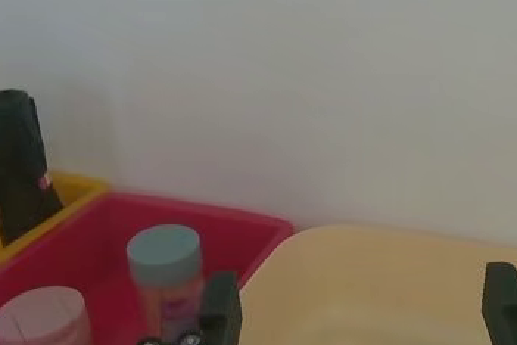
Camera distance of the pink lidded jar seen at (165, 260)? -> 37.6cm
